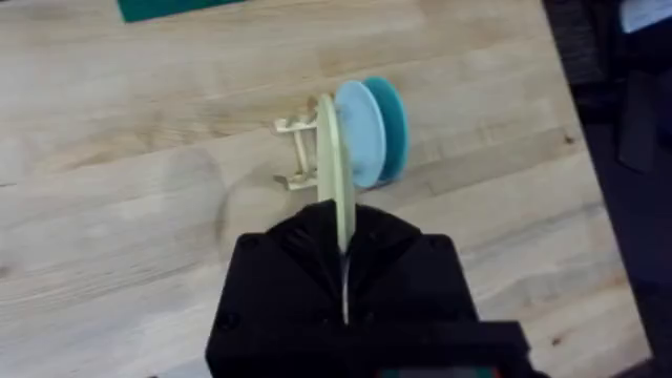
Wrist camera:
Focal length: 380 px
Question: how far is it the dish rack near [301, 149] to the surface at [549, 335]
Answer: ~42.0 cm

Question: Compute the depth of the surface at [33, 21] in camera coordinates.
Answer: ~40.8 cm

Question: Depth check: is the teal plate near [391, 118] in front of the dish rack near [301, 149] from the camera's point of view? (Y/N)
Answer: Y

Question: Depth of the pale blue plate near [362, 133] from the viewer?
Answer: ~41.0 cm

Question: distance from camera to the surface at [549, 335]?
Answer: ~52.4 cm

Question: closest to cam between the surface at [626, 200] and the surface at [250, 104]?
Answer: the surface at [250, 104]

